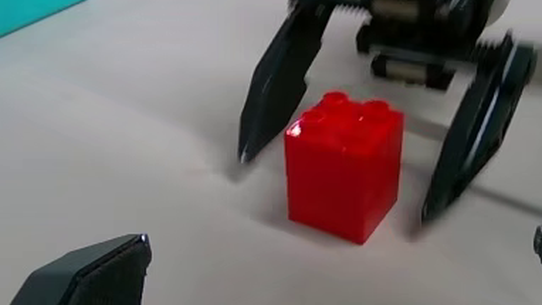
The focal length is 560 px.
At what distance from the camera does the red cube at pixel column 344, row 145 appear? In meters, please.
0.175m or so.
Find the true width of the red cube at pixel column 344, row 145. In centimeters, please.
Roughly 4.1cm.
